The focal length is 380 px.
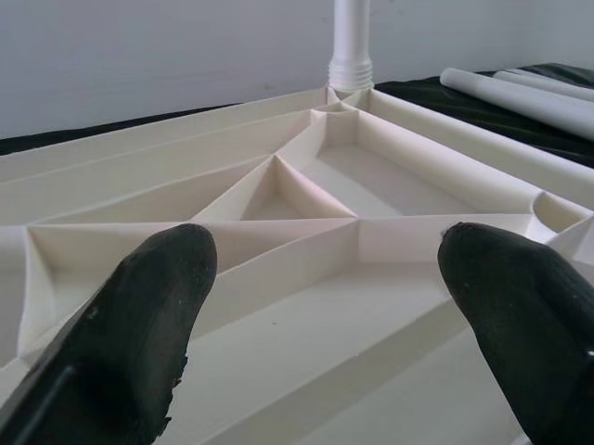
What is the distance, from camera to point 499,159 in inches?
12.58

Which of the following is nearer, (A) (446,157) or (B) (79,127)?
(A) (446,157)

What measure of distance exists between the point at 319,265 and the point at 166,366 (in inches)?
6.16

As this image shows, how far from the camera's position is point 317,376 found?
0.179 meters

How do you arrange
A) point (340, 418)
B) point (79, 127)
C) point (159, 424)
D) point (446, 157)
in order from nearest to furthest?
point (159, 424)
point (340, 418)
point (446, 157)
point (79, 127)

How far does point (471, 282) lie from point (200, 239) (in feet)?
0.217

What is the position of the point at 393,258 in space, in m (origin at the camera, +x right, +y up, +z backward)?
(0.061, -0.025, -0.244)

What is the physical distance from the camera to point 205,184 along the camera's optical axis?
291mm

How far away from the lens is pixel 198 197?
0.962 feet

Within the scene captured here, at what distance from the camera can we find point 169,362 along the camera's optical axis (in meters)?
0.076

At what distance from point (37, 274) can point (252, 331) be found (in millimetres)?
133

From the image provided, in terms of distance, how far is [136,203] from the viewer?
0.887 ft

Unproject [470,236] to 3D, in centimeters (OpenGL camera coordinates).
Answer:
(4.1, -0.4, -9.0)

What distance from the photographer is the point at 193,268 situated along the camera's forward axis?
3.46 inches

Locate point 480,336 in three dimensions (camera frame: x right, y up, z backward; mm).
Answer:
(42, -27, -86)

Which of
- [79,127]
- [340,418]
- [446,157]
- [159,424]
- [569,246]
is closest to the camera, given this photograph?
[159,424]

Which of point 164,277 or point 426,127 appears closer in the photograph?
point 164,277

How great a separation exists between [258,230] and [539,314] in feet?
0.569

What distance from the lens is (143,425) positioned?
65mm

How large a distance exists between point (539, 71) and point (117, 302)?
2.485 feet

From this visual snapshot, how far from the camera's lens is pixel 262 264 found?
202mm

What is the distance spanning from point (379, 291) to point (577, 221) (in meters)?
0.133

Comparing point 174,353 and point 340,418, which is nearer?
point 174,353
